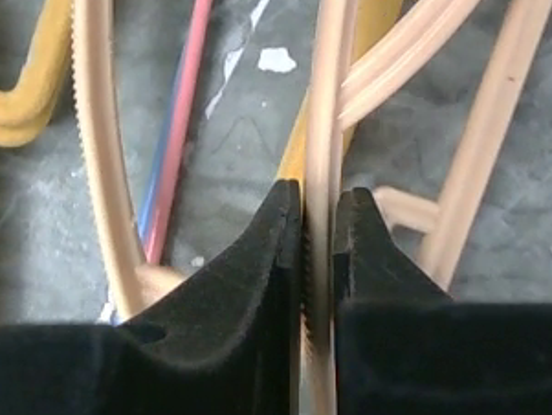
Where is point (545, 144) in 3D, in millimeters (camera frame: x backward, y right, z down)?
(-171, 66, -15)

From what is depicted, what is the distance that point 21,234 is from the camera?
0.621 ft

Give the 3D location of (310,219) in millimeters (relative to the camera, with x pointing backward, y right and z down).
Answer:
(-132, 6, 2)

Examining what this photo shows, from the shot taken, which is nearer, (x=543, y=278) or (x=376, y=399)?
(x=376, y=399)

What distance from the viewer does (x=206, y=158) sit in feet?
0.59

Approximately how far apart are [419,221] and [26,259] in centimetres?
9.8

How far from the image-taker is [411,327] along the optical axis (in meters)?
0.04

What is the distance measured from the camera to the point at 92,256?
0.620 ft

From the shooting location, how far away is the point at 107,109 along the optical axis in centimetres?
15.3

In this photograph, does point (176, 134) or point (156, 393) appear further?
point (176, 134)

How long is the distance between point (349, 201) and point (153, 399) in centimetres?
8.9

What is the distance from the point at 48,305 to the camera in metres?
0.19

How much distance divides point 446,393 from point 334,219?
0.290ft

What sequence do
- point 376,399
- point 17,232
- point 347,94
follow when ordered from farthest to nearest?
point 17,232, point 347,94, point 376,399

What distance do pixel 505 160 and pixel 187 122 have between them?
0.08m

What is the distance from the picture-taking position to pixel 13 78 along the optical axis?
7.09 inches

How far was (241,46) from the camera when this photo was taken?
17.3cm

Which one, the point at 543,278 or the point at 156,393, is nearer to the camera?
the point at 156,393

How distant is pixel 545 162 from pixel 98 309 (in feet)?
0.39

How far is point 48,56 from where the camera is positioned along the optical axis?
161mm

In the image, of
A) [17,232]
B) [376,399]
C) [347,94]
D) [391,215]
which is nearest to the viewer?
[376,399]

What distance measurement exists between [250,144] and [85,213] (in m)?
0.04

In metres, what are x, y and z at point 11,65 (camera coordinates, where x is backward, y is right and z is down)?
(-0.179, -0.064, -0.035)
